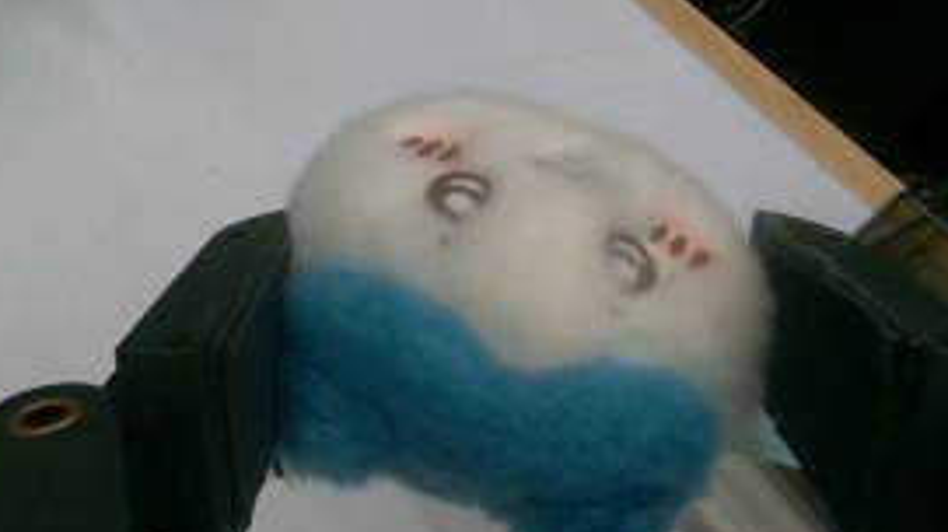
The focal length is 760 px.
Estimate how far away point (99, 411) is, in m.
0.06
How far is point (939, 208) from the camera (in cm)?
20.5
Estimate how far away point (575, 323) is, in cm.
7.0
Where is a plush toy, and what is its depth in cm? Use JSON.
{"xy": [522, 313], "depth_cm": 7.0}
